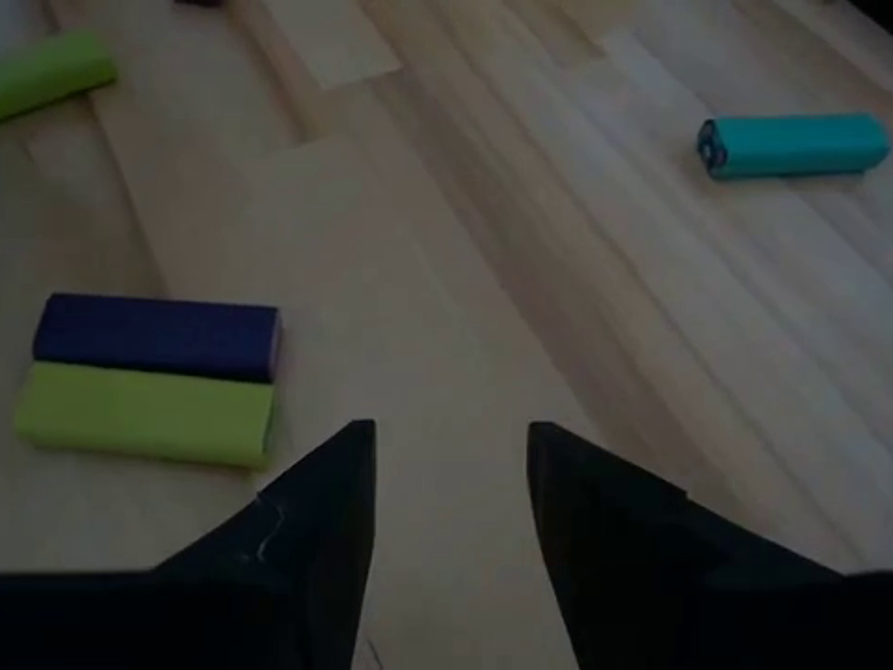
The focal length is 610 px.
The real width of the yellow-green block @ (175, 417) is roughly 1.0 in.
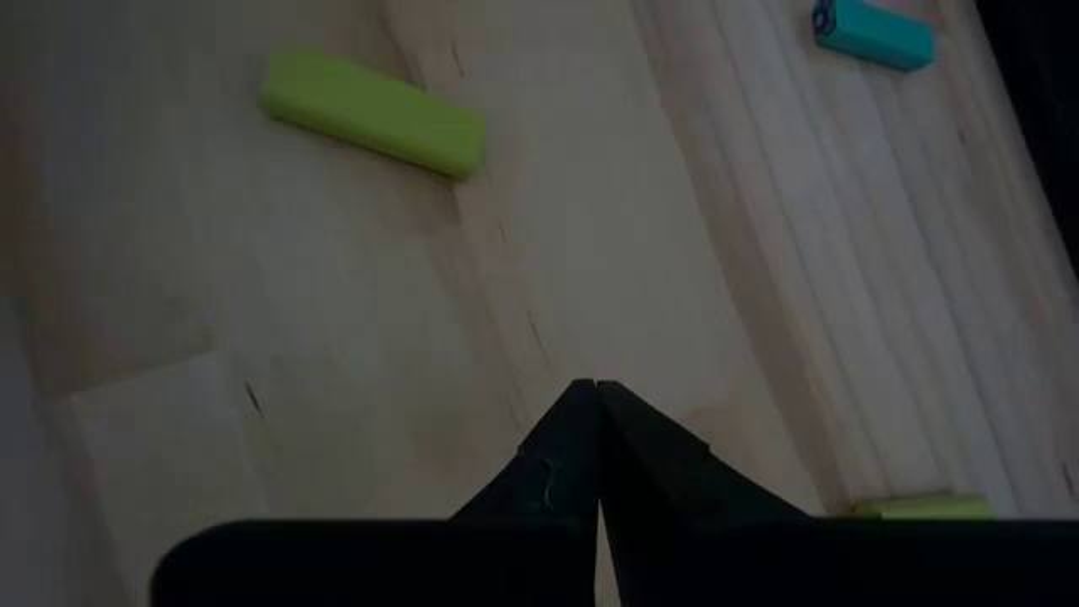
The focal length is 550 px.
The real width of the green block @ (324, 93) is roughly 1.0 in.
